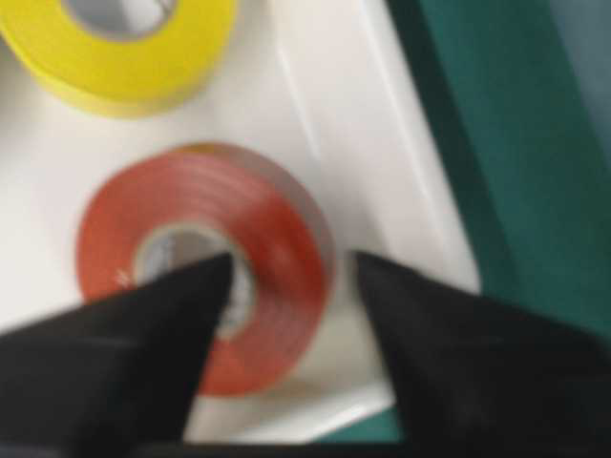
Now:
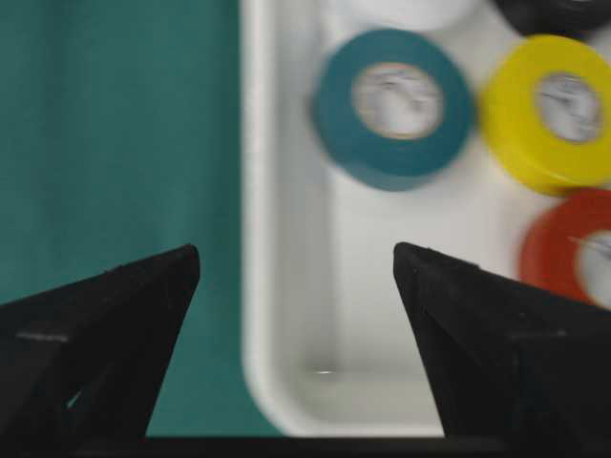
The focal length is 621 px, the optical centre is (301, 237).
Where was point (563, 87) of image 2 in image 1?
out of view
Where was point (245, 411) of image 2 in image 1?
out of view
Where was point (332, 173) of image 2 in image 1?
out of view
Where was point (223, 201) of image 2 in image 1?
out of view
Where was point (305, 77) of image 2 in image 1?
out of view
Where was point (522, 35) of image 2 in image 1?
out of view
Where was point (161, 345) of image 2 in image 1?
on the gripper
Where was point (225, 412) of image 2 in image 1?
out of view
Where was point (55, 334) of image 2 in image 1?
on the gripper
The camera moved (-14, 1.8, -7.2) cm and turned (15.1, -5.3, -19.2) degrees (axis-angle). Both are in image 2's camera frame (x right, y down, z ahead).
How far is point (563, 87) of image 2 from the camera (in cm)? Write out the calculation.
In image 1: out of view, so can't triangulate
Depth by eye ≈ 29.1 cm
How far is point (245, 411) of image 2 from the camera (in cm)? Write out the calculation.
In image 1: out of view, so can't triangulate
Depth by eye ≈ 24.0 cm
